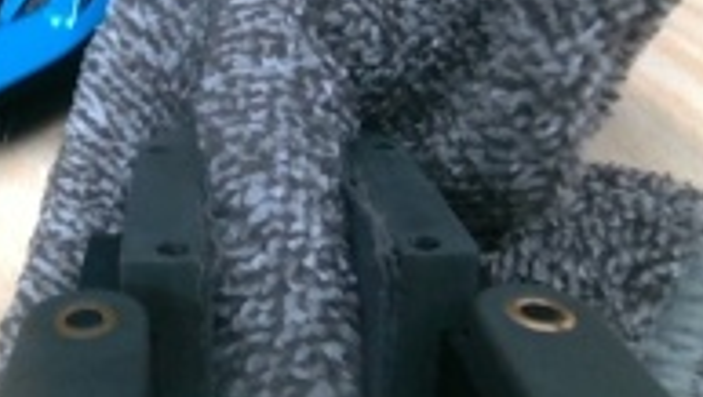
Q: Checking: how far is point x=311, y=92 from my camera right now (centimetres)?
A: 8 cm
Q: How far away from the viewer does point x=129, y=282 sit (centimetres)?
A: 7 cm
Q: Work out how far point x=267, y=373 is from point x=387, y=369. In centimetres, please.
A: 1 cm
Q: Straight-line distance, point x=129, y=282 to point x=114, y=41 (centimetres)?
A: 4 cm
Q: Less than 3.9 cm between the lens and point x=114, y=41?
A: no
